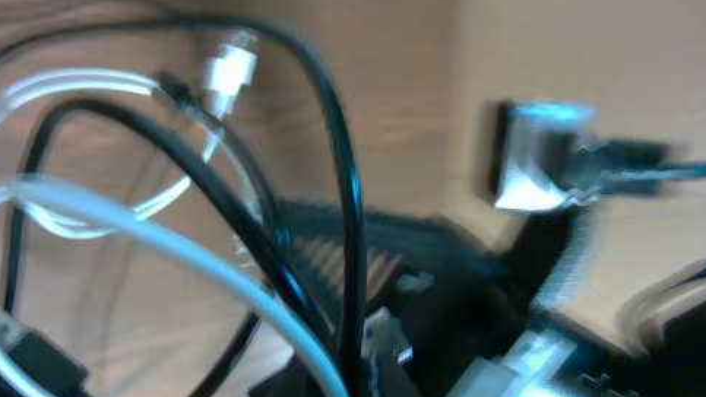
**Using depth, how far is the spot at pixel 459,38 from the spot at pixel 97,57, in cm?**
Straight line: 66.2 cm.

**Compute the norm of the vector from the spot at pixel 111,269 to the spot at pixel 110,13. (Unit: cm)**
Just about 19.0 cm.

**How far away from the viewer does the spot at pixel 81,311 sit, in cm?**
The spot at pixel 81,311 sits about 34.5 cm away.

